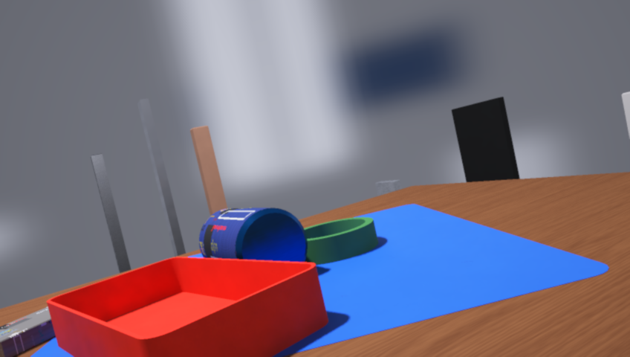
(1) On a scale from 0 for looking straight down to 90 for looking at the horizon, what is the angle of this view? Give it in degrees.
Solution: 87 deg
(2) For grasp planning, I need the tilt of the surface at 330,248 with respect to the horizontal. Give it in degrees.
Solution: 90 deg
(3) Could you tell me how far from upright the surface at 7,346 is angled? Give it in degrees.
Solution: 0 deg
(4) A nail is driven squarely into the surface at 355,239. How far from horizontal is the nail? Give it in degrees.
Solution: 0 deg
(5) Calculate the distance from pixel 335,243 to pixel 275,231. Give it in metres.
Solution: 0.068 metres
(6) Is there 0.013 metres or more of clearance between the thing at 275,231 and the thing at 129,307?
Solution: No
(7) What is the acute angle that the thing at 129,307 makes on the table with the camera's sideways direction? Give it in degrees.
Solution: 48 deg
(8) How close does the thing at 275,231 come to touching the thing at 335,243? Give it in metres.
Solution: 0.006 metres
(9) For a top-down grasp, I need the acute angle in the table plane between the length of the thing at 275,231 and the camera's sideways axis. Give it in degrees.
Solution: 61 deg
